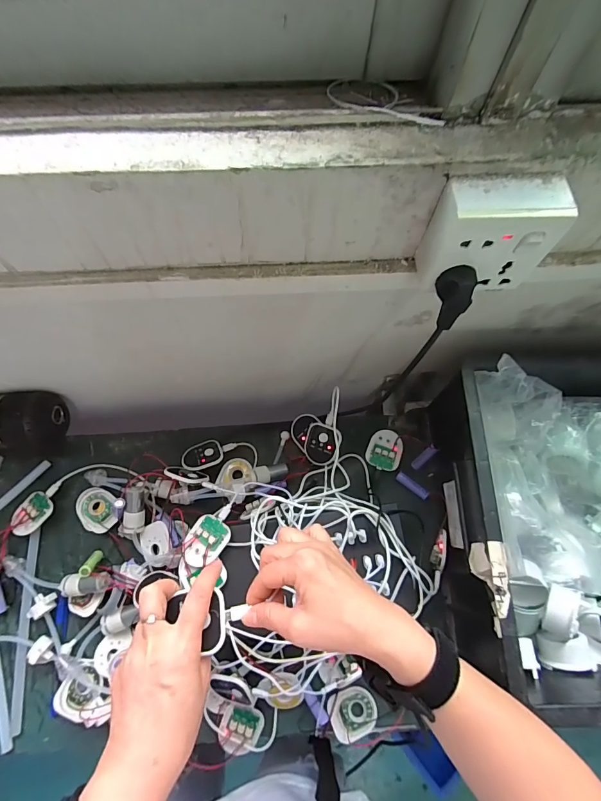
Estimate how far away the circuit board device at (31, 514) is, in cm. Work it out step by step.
Edge pixels: (48, 496), (12, 533)
True size ≈ 7.3 cm
Size in pixels = √((48 − 12)² + (533 − 496)²) = 52 px
Focal length ≈ 380 px
Depth = focal length × true size ÷ size in pixels = 380 × 7.3 ÷ 52 = 53.3 cm
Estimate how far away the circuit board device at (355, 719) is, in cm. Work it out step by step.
Edge pixels: (352, 685), (352, 744)
True size ≈ 7.1 cm
Size in pixels = 744 − 685 = 59 px
Depth = focal length × true size ÷ size in pixels = 380 × 7.1 ÷ 59 = 45.7 cm
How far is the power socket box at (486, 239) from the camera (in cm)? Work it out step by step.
Edge pixels: (424, 232), (567, 232)
True size ≈ 11.5 cm
Size in pixels = 567 − 424 = 143 px
Depth = focal length × true size ÷ size in pixels = 380 × 11.5 ÷ 143 = 30.6 cm
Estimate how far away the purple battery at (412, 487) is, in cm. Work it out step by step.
Edge pixels: (397, 474), (427, 497)
True size ≈ 5.6 cm
Size in pixels = √((427 − 397)² + (497 − 474)²) = 38 px
Depth = focal length × true size ÷ size in pixels = 380 × 5.6 ÷ 38 = 56.0 cm
